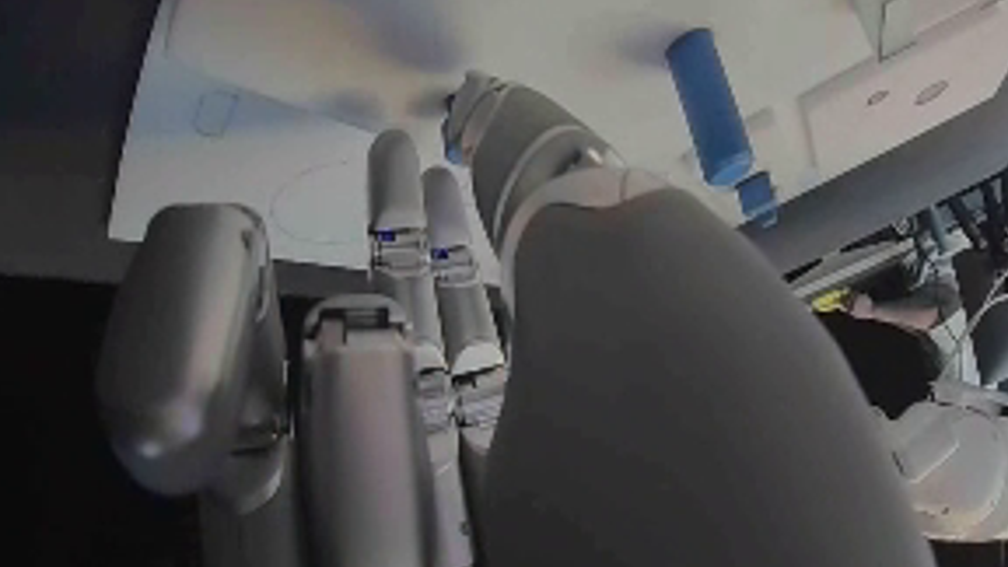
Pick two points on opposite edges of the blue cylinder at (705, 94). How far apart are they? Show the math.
Actual size ≈ 4.0 cm
Endpoints: (686, 37), (734, 180)
Size in the image = √((734 - 686)² + (180 - 37)²) = 151 px
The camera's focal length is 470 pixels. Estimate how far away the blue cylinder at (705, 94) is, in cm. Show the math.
Depth = focal length × actual size / size in the image = 470 × 4.0 / 151 = 12.5 cm
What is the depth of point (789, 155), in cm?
26.0
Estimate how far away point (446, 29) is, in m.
0.116
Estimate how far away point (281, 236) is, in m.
0.198
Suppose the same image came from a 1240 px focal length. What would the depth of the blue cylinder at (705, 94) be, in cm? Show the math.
Depth = focal length × actual size / size in the image = 1240 × 4.0 / 151 = 32.8 cm
